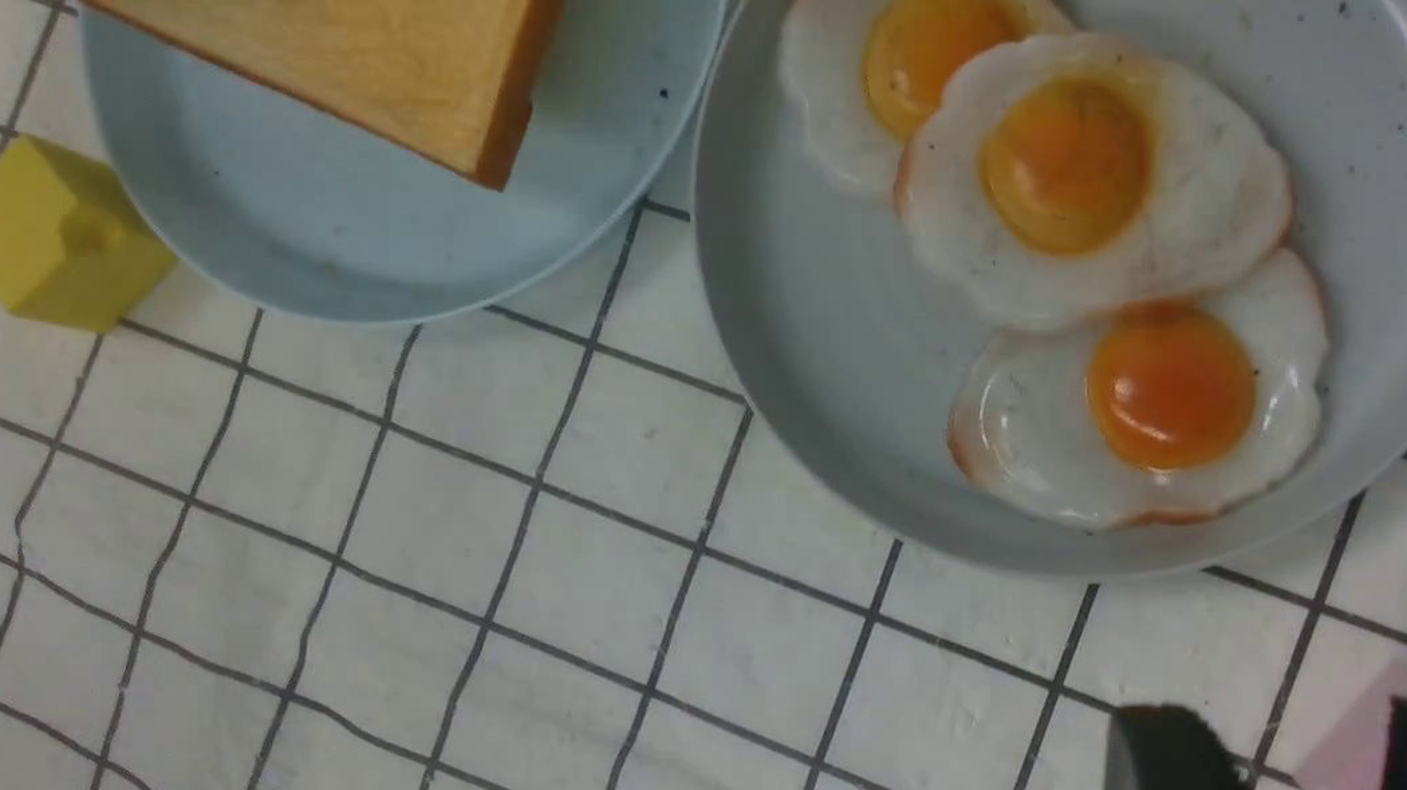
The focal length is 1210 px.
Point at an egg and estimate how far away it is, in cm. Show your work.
Position in the image: (1135, 419)
Edge pixels: (961, 469), (1323, 361)
Size in pixels = sqrt((1323 - 961)^2 + (469 - 361)^2) = 378 px
Actual size ≈ 8.6 cm
Depth = focal length * actual size / size in pixels = 1210 * 8.6 / 378 = 27.5 cm
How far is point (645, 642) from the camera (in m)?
0.32
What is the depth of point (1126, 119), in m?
0.28
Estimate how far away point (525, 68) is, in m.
0.30
